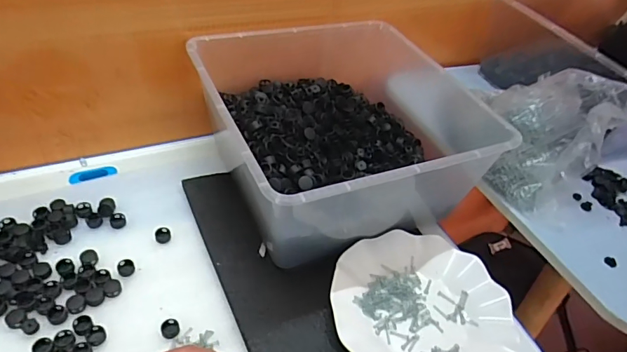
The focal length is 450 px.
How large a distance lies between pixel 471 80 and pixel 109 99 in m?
0.590

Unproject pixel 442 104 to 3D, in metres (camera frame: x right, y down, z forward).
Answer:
(0.172, -0.096, 0.599)

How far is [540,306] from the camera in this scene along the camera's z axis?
61.1 centimetres

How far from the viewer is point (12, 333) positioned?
41.4 cm

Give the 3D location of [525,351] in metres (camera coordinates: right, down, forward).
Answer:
(0.219, 0.182, 0.463)

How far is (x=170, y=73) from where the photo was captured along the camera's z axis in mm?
585

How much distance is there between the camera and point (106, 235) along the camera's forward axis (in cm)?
50.4

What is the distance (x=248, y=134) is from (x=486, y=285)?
0.313m

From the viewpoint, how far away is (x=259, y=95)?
1.933ft

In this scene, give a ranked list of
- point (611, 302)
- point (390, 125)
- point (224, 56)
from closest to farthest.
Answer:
point (611, 302) → point (224, 56) → point (390, 125)

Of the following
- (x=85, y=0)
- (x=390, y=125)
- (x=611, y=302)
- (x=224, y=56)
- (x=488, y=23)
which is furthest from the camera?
(x=488, y=23)

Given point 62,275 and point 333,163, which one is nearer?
point 62,275

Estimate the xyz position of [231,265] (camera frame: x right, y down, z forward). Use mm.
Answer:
(-90, 98, 490)

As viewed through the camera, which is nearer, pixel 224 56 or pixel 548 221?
pixel 548 221

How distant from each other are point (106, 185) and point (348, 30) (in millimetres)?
384

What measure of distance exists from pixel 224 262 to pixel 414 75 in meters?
0.366

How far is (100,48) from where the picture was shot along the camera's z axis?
0.536 meters

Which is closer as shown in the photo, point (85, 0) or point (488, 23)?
point (85, 0)

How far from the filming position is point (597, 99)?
493 millimetres

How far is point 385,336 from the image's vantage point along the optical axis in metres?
0.445

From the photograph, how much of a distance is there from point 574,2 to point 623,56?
0.472 ft

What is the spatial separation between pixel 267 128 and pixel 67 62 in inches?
9.83

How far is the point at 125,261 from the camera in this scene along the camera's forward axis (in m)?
0.480
